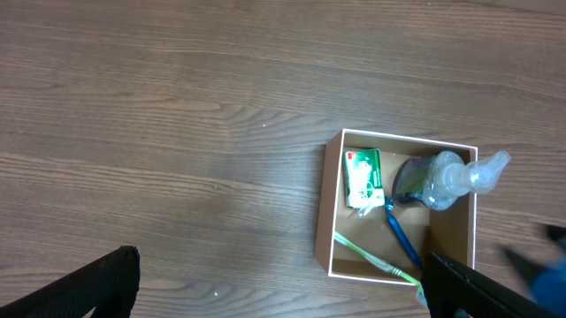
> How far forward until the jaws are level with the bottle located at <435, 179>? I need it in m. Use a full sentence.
Along the tool axis, the bottle located at <435, 179> sits beyond the tool tip by 0.245m.
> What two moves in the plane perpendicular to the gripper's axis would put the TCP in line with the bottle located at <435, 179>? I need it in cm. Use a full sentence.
The sideways and vertical offset from the gripper's axis to the bottle located at <435, 179> is 19.2cm to the right and 11.0cm down.
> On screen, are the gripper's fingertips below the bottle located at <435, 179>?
Yes.
